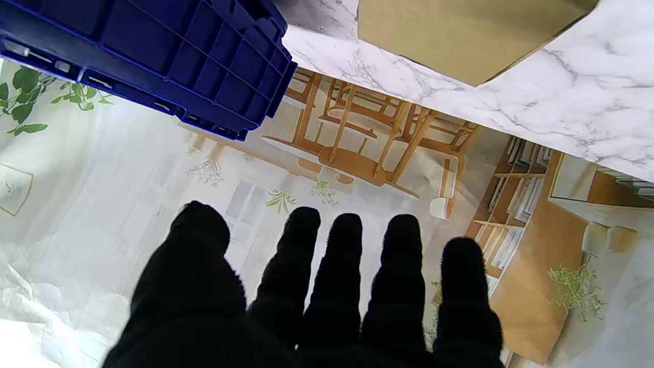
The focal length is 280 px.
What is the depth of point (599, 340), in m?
0.596
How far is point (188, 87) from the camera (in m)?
0.208
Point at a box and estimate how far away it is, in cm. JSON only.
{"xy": [153, 55], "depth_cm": 17.8}
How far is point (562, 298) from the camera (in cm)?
60.2
